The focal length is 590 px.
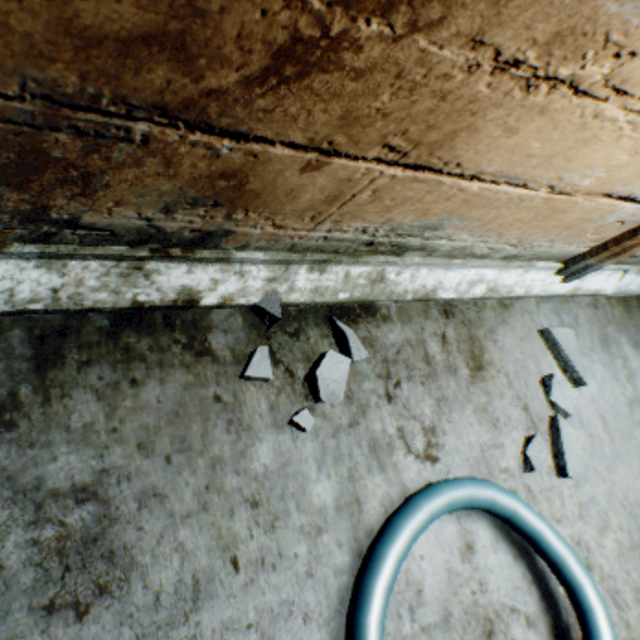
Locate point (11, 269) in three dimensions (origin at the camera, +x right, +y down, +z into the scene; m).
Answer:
(-0.65, -0.11, 1.21)

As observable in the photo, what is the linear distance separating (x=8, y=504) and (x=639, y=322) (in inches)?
119

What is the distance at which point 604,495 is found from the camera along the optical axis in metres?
2.38

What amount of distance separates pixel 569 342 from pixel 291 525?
1.61 meters

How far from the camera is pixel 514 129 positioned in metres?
1.28

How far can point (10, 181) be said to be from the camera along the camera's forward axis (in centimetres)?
97

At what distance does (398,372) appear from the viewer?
1954 mm

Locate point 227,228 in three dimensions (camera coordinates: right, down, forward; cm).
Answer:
(-22, -22, 137)

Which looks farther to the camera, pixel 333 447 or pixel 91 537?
pixel 333 447

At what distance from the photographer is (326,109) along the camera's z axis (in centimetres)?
102

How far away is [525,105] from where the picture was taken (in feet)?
3.92

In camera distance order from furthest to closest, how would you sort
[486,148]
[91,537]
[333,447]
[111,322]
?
1. [333,447]
2. [111,322]
3. [486,148]
4. [91,537]

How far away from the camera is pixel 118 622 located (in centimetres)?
122

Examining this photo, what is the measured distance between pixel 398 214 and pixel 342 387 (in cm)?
54

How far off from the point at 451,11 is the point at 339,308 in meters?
1.12

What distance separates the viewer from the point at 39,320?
132cm

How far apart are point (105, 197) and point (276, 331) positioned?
727 mm

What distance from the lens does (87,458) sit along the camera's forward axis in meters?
1.28

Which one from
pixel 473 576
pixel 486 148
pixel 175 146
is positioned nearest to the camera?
pixel 175 146

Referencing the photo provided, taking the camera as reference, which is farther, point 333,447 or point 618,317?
point 618,317

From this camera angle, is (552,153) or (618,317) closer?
(552,153)

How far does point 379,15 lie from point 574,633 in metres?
1.99

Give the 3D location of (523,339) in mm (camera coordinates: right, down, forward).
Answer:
(824, 70, 2454)
